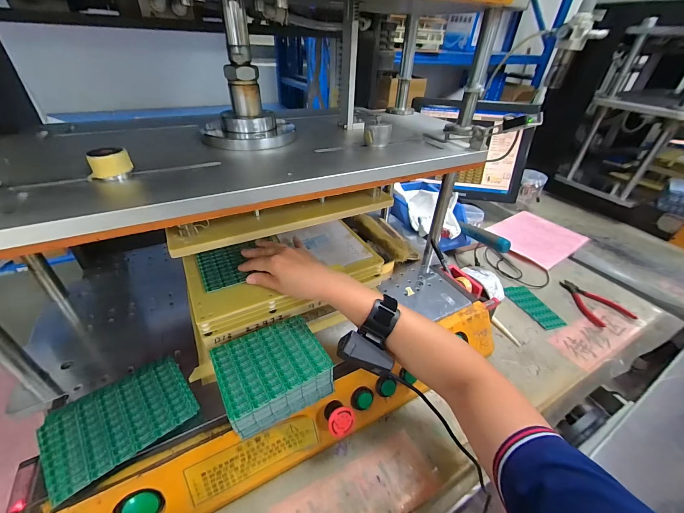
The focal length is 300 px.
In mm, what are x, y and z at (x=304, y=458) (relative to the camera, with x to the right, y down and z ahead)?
(-50, 273, 400)

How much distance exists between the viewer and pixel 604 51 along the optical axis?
0.900m

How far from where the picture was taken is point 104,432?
1.084 ft

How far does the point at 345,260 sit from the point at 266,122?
241mm

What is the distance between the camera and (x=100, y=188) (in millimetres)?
298

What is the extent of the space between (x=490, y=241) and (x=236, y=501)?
0.677 metres

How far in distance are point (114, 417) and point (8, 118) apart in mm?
470

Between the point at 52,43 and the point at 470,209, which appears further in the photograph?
the point at 52,43

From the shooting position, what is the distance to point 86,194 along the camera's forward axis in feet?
0.959

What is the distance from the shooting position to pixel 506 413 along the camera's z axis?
319 mm

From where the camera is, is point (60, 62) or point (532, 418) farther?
point (60, 62)

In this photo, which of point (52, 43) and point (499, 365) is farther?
point (52, 43)

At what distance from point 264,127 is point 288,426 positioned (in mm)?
411

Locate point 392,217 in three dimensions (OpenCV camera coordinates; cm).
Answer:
(14.0, -10.9, 81.7)

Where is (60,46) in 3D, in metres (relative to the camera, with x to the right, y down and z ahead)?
(-1.221, -0.911, 1.285)

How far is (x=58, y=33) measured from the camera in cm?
126.2

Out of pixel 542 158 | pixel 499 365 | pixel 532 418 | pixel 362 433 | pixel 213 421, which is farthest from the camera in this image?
pixel 542 158

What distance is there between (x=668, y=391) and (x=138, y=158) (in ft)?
3.582

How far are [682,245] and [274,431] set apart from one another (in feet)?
4.314

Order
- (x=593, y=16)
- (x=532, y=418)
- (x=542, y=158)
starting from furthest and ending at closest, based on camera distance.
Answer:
1. (x=542, y=158)
2. (x=593, y=16)
3. (x=532, y=418)

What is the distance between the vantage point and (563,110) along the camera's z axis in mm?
1104

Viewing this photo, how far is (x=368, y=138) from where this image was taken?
420 mm

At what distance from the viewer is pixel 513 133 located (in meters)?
0.859
